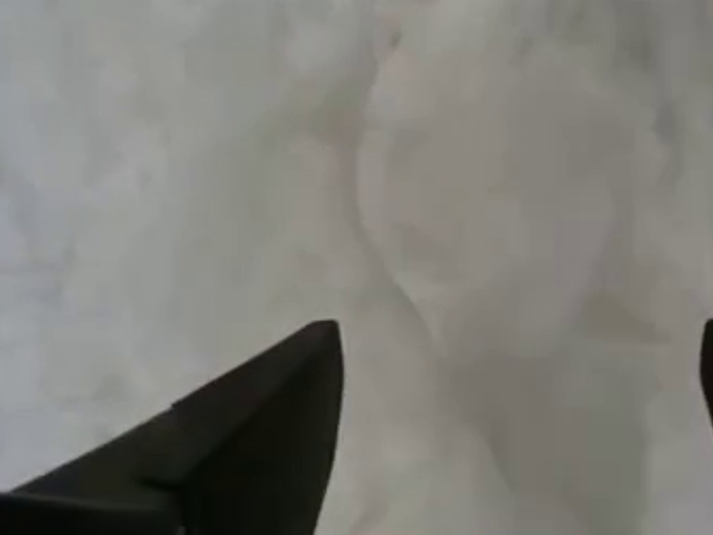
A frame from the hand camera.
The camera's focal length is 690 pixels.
Tell me the distance from the viewpoint to pixel (x=24, y=68). (Unit: millimeters) -> The range from the camera to pixel (x=24, y=68) is 214 millimetres.
What's the 3D distance pixel (x=37, y=385) to pixel (x=24, y=68), in millimeters? -> As the crow flies, pixel (x=37, y=385) to pixel (x=24, y=68) is 93 millimetres.
Can you tell how far pixel (x=378, y=510) is from the camera, in millimeters? -> Pixel (x=378, y=510) appears at a camera distance of 207 millimetres.
So how far away from us is pixel (x=132, y=96) in this picture, in millimeters? -> From where the picture was taken, pixel (x=132, y=96) is about 210 millimetres away.
Say the depth of pixel (x=661, y=105). (Unit: millimeters) -> The z-distance from the camera to pixel (x=661, y=105) is 185 millimetres.
